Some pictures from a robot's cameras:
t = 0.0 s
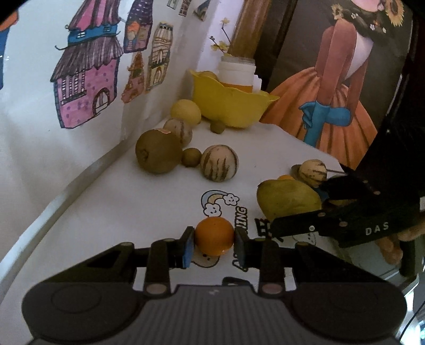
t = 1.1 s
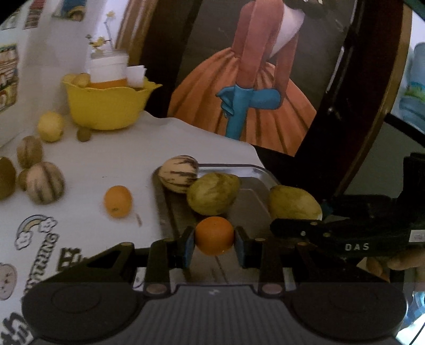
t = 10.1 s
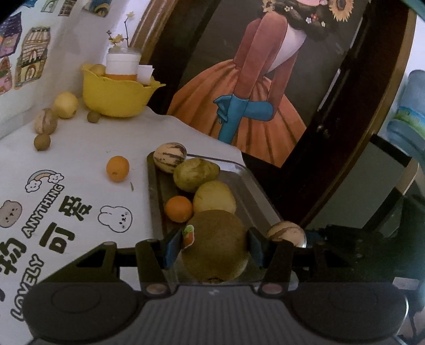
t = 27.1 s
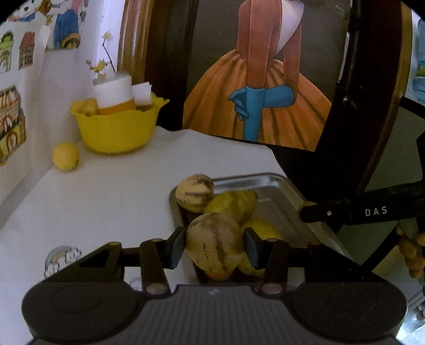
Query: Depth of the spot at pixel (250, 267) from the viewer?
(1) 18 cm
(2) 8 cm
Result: 1
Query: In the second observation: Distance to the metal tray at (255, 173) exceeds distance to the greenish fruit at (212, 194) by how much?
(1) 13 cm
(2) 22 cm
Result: 1
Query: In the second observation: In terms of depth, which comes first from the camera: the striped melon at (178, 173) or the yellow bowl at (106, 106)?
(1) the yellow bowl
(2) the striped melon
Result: 2
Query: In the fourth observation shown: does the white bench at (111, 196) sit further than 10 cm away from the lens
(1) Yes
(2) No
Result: 1
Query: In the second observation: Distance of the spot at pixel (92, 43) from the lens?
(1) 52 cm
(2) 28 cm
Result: 2
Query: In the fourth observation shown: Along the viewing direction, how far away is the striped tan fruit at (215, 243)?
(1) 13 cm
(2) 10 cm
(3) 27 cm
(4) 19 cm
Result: 1
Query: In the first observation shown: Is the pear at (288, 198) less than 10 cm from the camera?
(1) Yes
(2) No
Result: 2
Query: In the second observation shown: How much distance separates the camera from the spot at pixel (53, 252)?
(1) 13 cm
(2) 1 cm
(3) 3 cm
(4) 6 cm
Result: 1
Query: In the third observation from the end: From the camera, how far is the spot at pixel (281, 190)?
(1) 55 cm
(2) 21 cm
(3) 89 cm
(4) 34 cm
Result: 2
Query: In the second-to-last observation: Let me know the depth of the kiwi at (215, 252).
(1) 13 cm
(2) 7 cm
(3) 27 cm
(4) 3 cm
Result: 1
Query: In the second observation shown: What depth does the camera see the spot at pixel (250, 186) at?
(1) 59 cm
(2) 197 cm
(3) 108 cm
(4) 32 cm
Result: 4
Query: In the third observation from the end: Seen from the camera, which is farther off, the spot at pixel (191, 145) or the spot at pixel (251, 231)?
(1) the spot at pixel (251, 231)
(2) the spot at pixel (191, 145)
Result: 2
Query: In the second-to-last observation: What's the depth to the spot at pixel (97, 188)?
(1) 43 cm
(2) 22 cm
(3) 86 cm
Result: 2
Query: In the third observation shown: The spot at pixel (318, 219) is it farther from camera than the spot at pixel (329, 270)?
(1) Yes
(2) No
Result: 1
